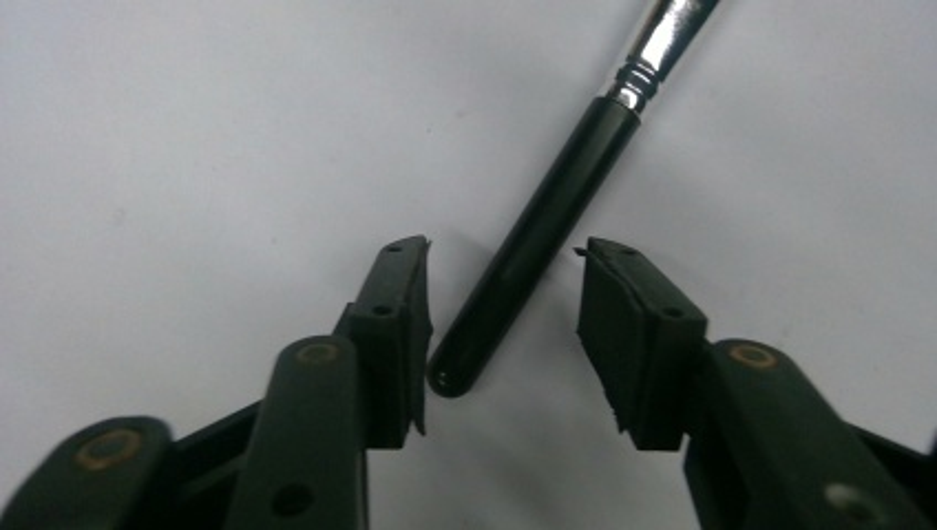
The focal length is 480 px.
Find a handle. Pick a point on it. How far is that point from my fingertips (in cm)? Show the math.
Where the fingertips would meet: pixel (505, 292), depth ≈ 11.2 cm
Handle: pixel (542, 237), depth ≈ 10.4 cm
Forward = object depth − fingertip depth = 10.4 − 11.2 = -0.8 cm
Right of the fingertips ≈ 0.7 cm
Down from the fingertips ≈ -1.2 cm
Distance = √(forward² + right² + down²) = √((-0.8)² + 0.7² + (-1.2)²) = 1.6 cm
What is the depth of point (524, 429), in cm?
11.5
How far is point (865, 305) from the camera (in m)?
0.112
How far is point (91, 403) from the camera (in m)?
0.119
